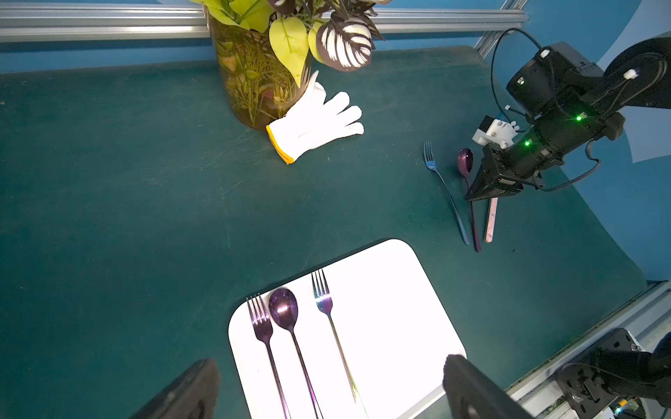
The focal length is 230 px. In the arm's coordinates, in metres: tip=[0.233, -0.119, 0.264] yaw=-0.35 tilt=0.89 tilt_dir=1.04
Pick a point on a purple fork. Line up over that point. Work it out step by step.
Purple fork: pixel (259, 323)
Going straight down, the gripper lands at: (291, 339)
Offset right in the picture ~ -0.045 m
Offset up in the picture ~ 0.020 m
Picture right, in the arm's axes = (cos(yaw), sin(yaw)) = (cos(-0.35), sin(-0.35)) = (0.939, -0.343)
Picture up, in the arm's axes = (-sin(yaw), cos(yaw)) = (0.343, 0.939)
Move = offset right * picture right + offset up * picture up = -0.045 * (0.939, -0.343) + 0.020 * (0.343, 0.939) = (-0.035, 0.034) m
Target = tip + move = (0.233, -0.119) + (-0.035, 0.034) = (0.198, -0.085) m
Length of the move = sqrt((-0.035)**2 + 0.034**2) = 0.049 m
Lined up before moving (within 0.02 m)? 0.049 >= 0.02, so no
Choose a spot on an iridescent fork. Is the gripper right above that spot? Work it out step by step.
Iridescent fork: pixel (323, 300)
Going straight down, the gripper lands at: (291, 339)
Offset right in the picture ~ 0.042 m
Offset up in the picture ~ 0.048 m
Picture right, in the arm's axes = (cos(yaw), sin(yaw)) = (cos(-0.35), sin(-0.35)) = (0.939, -0.343)
Picture up, in the arm's axes = (-sin(yaw), cos(yaw)) = (0.343, 0.939)
Move = offset right * picture right + offset up * picture up = 0.042 * (0.939, -0.343) + 0.048 * (0.343, 0.939) = (0.056, 0.031) m
Target = tip + move = (0.233, -0.119) + (0.056, 0.031) = (0.289, -0.088) m
Length of the move = sqrt(0.056**2 + 0.031**2) = 0.064 m
Lined up (within 0.02 m)? 0.064 >= 0.02, so no
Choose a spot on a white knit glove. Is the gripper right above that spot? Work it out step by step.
White knit glove: pixel (316, 123)
Going straight down, the gripper lands at: (291, 339)
Offset right in the picture ~ 0.021 m
Offset up in the picture ~ 0.337 m
Picture right, in the arm's axes = (cos(yaw), sin(yaw)) = (cos(-0.35), sin(-0.35)) = (0.939, -0.343)
Picture up, in the arm's axes = (-sin(yaw), cos(yaw)) = (0.343, 0.939)
Move = offset right * picture right + offset up * picture up = 0.021 * (0.939, -0.343) + 0.337 * (0.343, 0.939) = (0.135, 0.309) m
Target = tip + move = (0.233, -0.119) + (0.135, 0.309) = (0.368, 0.190) m
Length of the move = sqrt(0.135**2 + 0.309**2) = 0.337 m
Lined up (within 0.02 m)? 0.337 >= 0.02, so no
